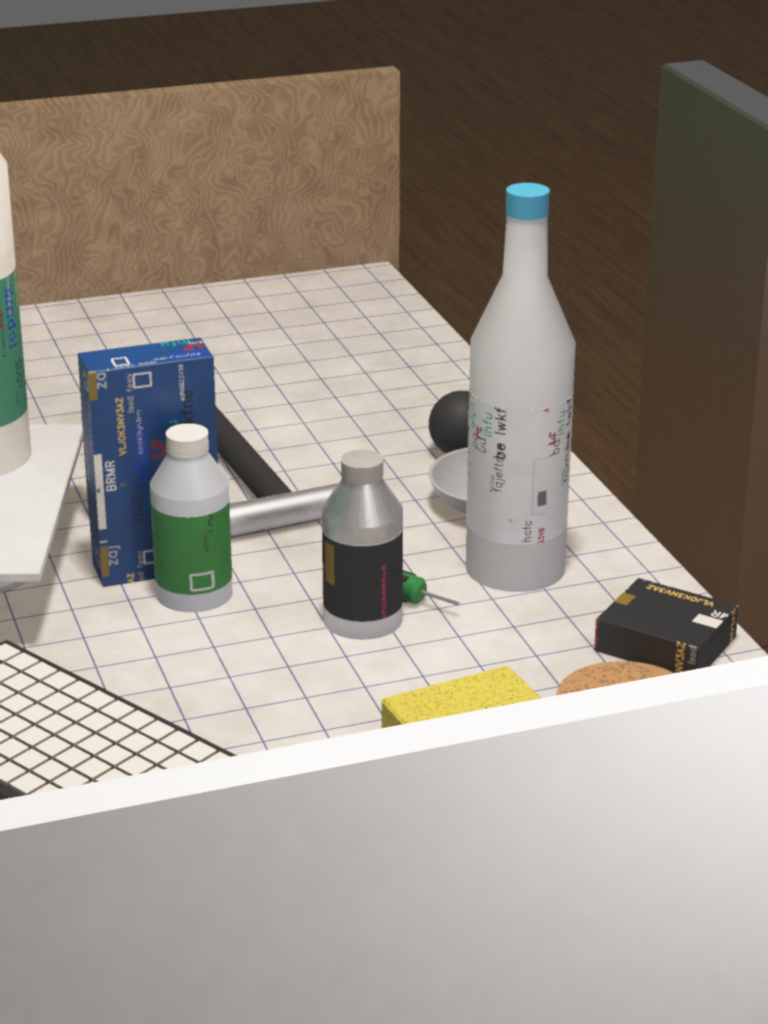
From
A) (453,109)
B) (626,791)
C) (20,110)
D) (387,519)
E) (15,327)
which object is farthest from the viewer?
(453,109)

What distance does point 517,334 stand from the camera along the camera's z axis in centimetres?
149.4

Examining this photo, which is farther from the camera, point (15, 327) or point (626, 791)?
point (15, 327)

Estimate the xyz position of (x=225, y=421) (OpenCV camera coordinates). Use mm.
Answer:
(-134, -77, 1789)

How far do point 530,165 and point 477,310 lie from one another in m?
0.885

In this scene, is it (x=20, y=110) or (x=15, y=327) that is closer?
(x=15, y=327)

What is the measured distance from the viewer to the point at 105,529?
156.5 centimetres

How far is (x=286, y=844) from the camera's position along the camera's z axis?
85.3cm

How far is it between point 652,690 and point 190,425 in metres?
0.697

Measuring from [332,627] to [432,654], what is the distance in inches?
3.06

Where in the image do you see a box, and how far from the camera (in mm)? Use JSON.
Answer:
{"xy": [666, 627], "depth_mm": 1481}

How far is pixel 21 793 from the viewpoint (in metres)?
1.325

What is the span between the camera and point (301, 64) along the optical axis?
18.106ft

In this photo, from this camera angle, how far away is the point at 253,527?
1649 millimetres

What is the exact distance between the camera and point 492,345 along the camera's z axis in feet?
4.930

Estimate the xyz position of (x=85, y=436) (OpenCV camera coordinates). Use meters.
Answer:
(-0.220, -0.056, 1.559)

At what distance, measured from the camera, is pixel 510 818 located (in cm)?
88.5

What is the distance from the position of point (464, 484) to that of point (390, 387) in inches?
8.54
